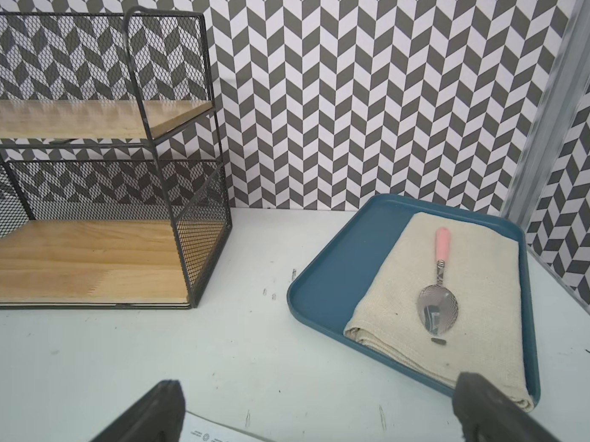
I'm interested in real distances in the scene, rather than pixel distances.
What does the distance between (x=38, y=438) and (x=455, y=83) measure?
56.4 cm

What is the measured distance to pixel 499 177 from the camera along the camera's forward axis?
467mm

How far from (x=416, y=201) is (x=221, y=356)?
0.377m

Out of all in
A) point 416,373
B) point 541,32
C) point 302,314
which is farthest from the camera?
point 541,32

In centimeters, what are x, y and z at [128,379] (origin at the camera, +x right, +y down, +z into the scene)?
(-13.5, 12.0, 22.9)

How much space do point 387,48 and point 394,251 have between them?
260 millimetres

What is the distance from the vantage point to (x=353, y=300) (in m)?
0.307

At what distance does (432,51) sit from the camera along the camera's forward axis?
1.295ft

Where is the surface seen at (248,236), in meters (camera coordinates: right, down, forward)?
(-0.069, 0.022, 0.426)

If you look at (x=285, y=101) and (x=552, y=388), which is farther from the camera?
(x=285, y=101)

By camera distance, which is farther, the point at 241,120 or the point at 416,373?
the point at 241,120

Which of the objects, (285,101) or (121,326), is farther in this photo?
(285,101)

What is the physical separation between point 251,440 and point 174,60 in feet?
1.454

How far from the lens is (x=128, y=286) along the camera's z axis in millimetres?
296

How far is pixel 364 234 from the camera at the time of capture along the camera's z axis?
0.426 meters

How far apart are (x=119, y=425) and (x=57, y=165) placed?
1.872 feet

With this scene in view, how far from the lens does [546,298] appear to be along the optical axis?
0.328 meters

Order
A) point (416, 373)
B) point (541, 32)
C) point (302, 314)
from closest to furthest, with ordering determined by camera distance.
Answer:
point (416, 373) → point (302, 314) → point (541, 32)

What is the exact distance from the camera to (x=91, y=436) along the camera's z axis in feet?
0.638

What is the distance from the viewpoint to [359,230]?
43.5 cm

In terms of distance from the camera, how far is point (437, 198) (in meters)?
0.490

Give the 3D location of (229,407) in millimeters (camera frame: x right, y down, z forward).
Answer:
(-50, 132, 215)

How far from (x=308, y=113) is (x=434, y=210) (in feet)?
0.815
